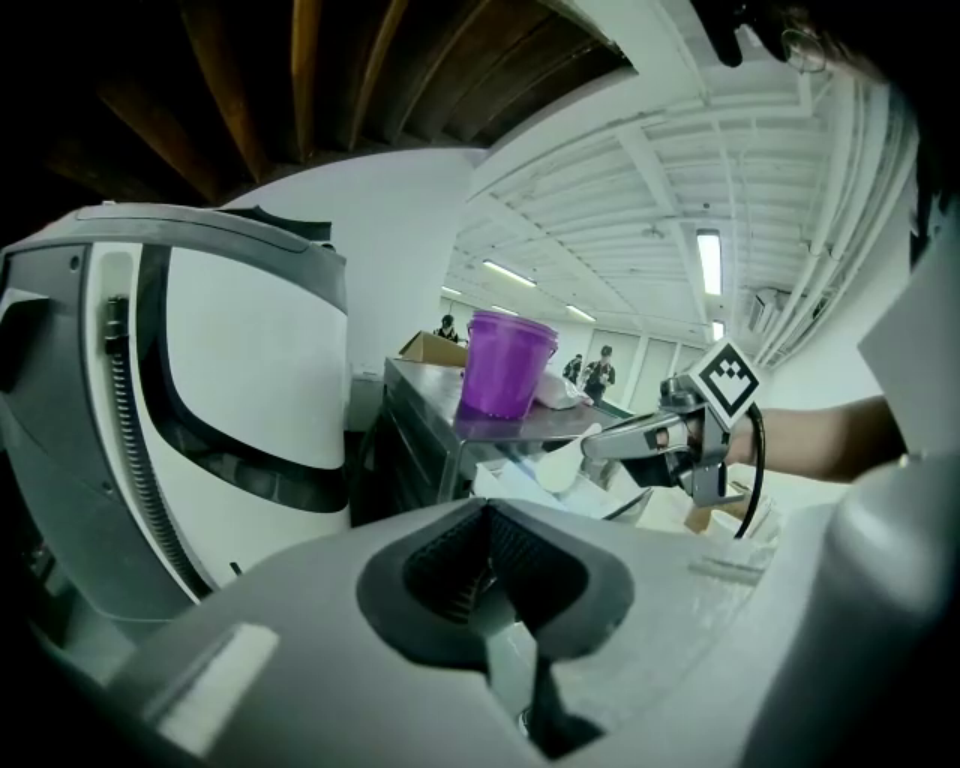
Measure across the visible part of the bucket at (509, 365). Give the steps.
Real size ~ 13.4 cm
Edge pixels: (467, 362), (543, 371)
Size in the image = sqrt((543 - 467)**2 + (371 - 362)**2) = 77 px
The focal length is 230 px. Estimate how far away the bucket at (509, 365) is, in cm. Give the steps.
Depth = focal length * real size / size in the image = 230 * 13.4 / 77 = 40.0 cm
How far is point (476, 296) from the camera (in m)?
5.157
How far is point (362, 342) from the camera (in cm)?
145.1
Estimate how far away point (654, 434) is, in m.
0.184
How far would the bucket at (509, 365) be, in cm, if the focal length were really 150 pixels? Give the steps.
Depth = focal length * real size / size in the image = 150 * 13.4 / 77 = 26.1 cm
